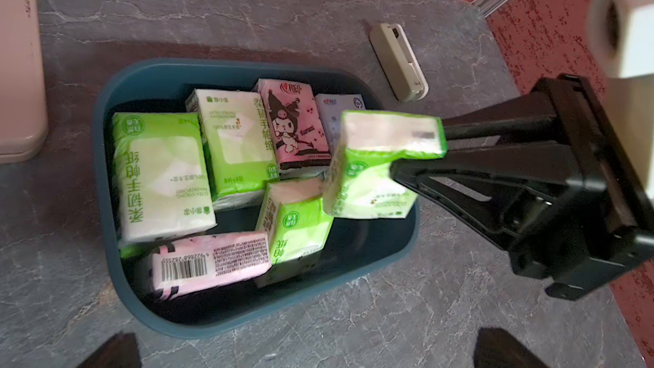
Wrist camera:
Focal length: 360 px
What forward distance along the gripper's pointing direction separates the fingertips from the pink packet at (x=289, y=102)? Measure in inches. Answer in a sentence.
Along the tool axis, the pink packet at (x=289, y=102) sits beyond the tool tip by 8.3 in.

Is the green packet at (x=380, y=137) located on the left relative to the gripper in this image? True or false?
false

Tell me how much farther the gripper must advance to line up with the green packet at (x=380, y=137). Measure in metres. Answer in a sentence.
Ignoring sideways offset, the green packet at (x=380, y=137) is ahead of the fingertips along the gripper's pointing direction by 0.098 m.

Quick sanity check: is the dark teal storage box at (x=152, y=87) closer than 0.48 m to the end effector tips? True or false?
true

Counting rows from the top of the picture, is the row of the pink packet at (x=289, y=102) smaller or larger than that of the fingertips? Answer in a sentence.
The row number is smaller for the pink packet at (x=289, y=102).

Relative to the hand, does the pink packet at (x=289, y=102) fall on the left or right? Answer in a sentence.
Measured against the claw, the pink packet at (x=289, y=102) lies left.

